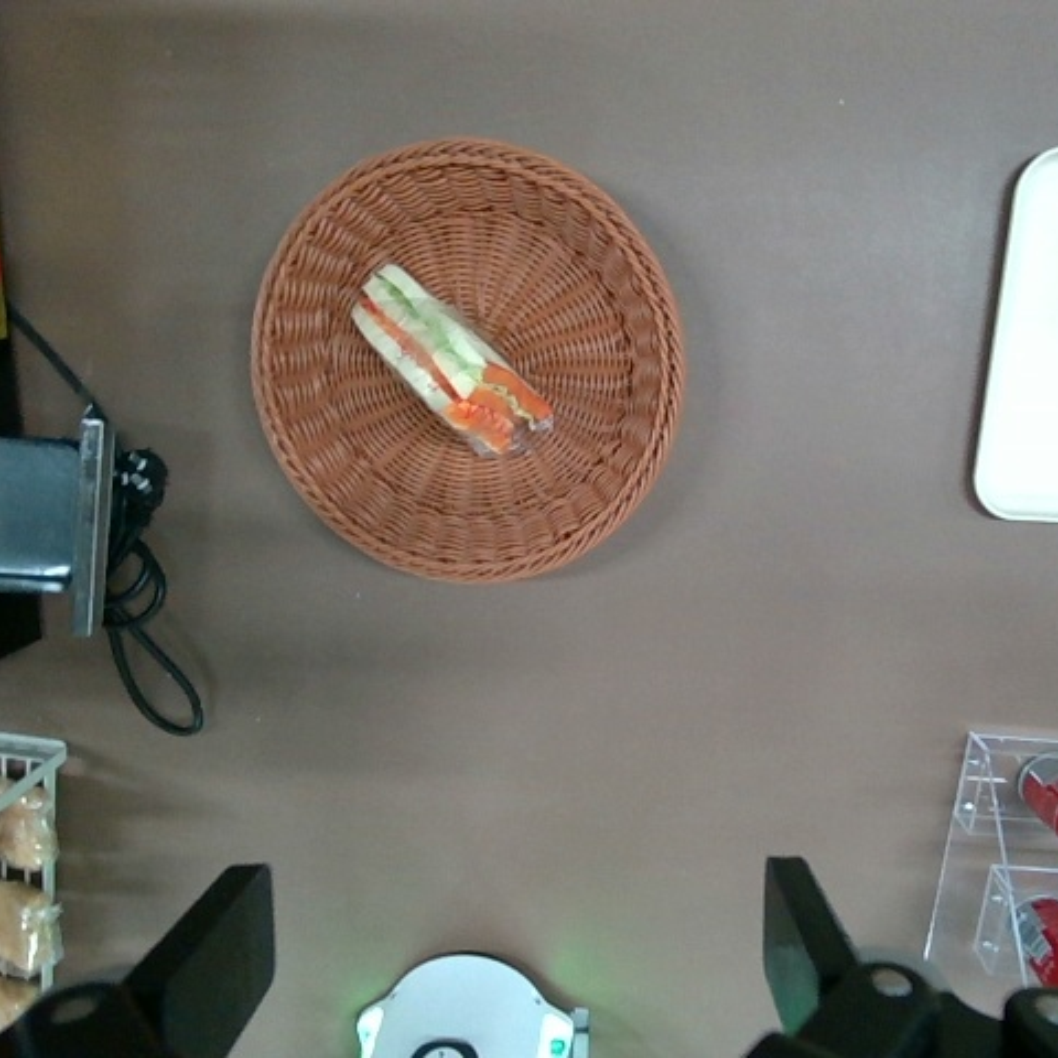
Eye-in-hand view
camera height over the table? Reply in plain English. The camera is 63 centimeters above the table.
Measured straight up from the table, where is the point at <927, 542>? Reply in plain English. Relative to the table, the height of the point at <927, 542> is 0 centimeters.
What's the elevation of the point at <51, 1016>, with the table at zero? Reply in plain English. Relative to the table, the height of the point at <51, 1016> is 55 centimeters.
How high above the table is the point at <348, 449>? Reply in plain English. Measured up from the table, the point at <348, 449> is at 3 centimeters.
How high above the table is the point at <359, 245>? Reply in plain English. Relative to the table, the height of the point at <359, 245> is 3 centimeters.
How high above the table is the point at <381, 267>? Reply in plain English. The point at <381, 267> is 2 centimeters above the table.
